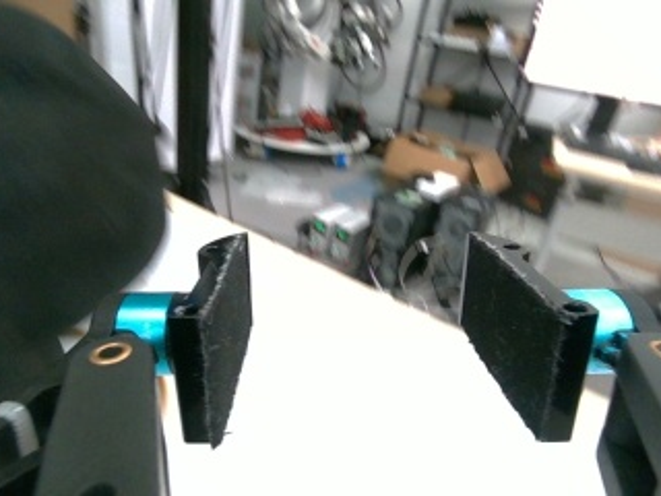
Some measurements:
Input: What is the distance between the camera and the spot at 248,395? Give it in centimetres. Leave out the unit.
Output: 35
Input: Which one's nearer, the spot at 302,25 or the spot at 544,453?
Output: spot at 544,453
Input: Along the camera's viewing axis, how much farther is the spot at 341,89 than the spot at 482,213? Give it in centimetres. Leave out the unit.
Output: 161
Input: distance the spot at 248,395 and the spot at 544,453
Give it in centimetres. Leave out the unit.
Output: 24
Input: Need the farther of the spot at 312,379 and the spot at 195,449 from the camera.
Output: spot at 312,379
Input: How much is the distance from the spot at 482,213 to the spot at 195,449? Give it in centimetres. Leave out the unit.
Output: 157
